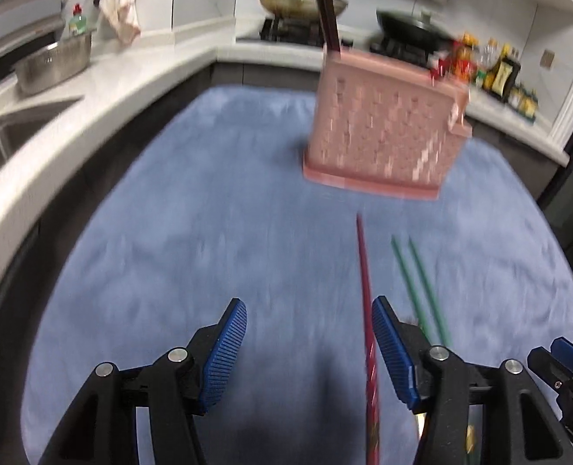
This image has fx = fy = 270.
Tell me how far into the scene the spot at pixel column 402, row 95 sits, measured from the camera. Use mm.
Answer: 215 mm
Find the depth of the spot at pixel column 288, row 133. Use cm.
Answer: 37.3 cm
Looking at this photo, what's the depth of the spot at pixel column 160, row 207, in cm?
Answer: 26.0 cm
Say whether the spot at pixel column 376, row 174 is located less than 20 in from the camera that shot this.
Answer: Yes
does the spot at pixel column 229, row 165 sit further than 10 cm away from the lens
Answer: Yes
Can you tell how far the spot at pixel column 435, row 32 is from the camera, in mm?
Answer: 582 mm
